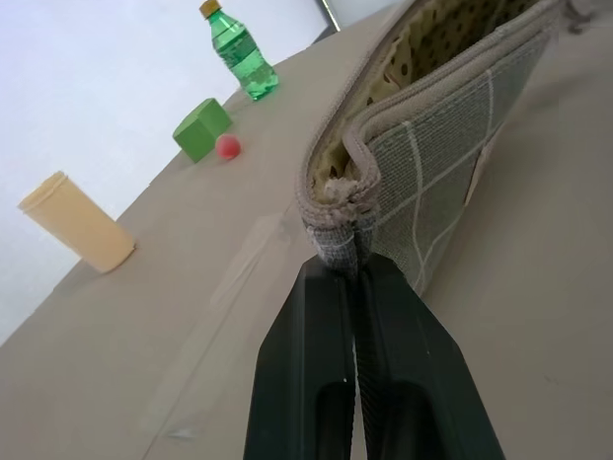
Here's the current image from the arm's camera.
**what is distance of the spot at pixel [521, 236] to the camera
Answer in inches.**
7.0 in

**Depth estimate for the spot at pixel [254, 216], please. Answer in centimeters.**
36.3 cm

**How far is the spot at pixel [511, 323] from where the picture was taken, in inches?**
6.0 in

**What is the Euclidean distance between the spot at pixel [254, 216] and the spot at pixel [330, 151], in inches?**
11.0 in

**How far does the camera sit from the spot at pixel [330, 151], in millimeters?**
90 mm

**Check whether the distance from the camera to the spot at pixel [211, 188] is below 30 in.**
yep

